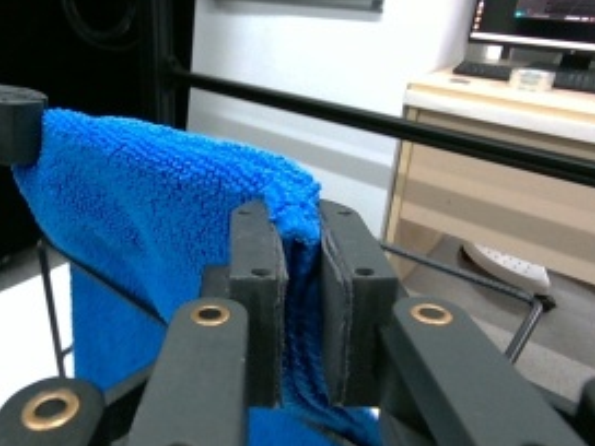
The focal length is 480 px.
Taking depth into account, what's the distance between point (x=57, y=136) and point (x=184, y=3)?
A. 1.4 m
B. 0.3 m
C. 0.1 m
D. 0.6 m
A.
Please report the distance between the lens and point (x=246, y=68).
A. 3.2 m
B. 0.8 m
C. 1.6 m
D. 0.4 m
C.
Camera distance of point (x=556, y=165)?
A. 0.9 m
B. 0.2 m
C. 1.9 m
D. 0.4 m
A.
